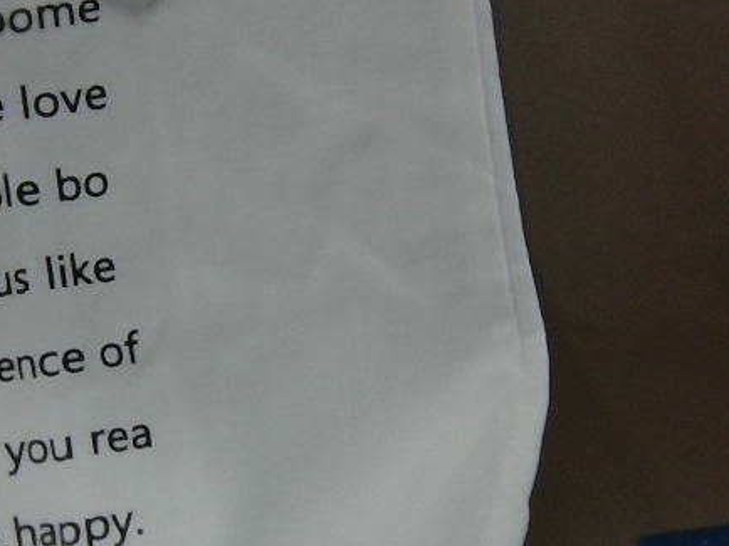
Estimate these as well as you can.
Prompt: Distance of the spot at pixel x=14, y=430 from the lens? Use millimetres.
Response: Around 203 millimetres

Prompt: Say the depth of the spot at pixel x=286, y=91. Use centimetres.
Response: Around 20.4 centimetres

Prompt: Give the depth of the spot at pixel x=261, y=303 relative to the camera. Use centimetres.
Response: Around 20.2 centimetres

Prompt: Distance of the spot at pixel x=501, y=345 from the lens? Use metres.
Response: Around 0.197 metres

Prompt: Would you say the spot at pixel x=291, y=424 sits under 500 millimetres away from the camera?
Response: Yes

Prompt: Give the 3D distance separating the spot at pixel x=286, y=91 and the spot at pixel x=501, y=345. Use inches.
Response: Around 3.4 inches

